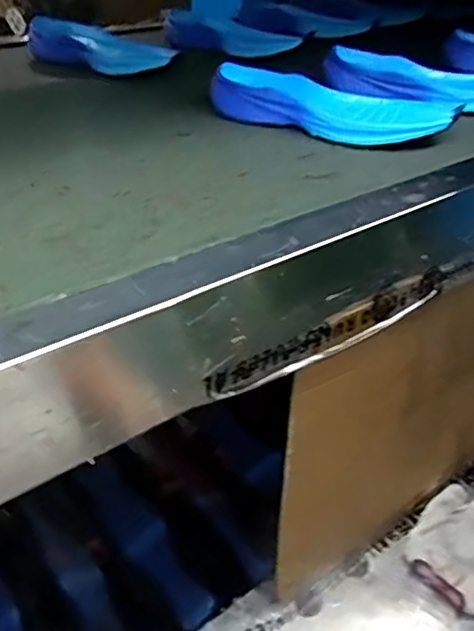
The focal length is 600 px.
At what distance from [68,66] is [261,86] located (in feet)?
1.022

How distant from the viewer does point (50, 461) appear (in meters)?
0.634

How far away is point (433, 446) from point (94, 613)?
0.420m

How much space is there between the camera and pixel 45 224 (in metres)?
0.433

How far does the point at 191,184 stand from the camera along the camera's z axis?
507mm

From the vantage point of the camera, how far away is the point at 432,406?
0.677m

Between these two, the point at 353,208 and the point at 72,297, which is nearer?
the point at 72,297

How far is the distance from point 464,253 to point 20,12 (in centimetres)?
134.0

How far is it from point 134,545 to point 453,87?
2.052ft

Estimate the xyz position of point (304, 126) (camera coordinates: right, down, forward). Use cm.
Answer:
(6.6, -18.6, 59.1)

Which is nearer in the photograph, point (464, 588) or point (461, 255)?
point (461, 255)

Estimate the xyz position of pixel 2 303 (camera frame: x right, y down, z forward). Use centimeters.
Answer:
(-13.7, -0.7, 34.5)

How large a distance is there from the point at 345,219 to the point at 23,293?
23.0 cm

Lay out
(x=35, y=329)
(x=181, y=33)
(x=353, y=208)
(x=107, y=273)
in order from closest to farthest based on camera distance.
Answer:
(x=35, y=329) < (x=107, y=273) < (x=353, y=208) < (x=181, y=33)

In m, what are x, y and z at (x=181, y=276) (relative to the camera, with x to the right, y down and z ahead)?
(-0.034, -0.024, 0.371)

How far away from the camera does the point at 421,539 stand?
647 mm

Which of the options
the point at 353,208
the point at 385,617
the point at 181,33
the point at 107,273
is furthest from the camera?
the point at 181,33

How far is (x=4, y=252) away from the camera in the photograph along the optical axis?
399 millimetres

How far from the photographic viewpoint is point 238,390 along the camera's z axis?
429 mm

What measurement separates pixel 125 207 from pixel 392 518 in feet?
1.525

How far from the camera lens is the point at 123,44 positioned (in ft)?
2.582

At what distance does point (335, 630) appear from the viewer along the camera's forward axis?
0.591 m
